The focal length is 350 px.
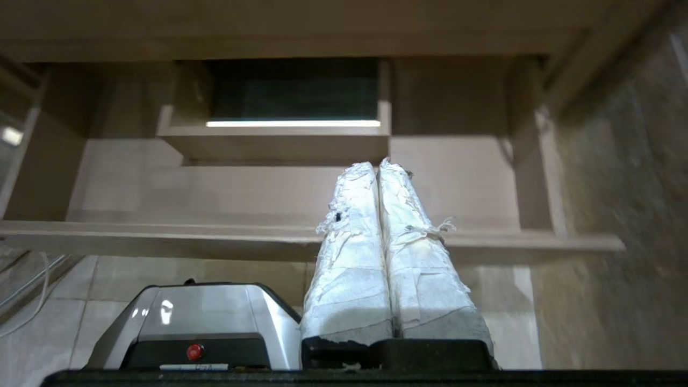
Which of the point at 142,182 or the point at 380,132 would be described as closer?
the point at 380,132

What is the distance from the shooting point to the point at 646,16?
0.482 metres

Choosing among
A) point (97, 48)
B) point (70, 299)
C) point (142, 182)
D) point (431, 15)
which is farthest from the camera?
point (70, 299)

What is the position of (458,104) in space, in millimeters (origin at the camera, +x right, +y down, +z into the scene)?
(242, -193, 730)

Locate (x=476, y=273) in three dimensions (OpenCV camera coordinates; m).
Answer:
(0.331, 0.196, 0.864)

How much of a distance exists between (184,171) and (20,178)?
0.274 metres

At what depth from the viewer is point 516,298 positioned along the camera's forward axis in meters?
0.832

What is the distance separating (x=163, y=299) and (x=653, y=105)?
0.876 meters

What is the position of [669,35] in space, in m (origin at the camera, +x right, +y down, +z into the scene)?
(0.445, -0.218, 0.467)

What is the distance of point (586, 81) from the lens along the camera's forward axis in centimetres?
61.7

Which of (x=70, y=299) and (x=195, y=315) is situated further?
(x=70, y=299)

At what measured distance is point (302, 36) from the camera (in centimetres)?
53.9

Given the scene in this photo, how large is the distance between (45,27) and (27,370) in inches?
33.12

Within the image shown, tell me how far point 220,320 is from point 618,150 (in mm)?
753

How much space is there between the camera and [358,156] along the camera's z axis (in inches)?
27.06

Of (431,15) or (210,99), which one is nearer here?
(431,15)

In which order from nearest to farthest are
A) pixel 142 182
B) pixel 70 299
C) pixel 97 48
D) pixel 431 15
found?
pixel 431 15 < pixel 97 48 < pixel 142 182 < pixel 70 299

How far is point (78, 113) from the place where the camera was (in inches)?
29.20

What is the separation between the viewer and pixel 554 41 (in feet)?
1.753

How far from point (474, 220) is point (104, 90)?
86.8cm

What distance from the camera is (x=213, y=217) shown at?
69.4cm

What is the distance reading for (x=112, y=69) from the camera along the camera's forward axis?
75.6 cm

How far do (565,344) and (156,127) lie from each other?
98.9cm
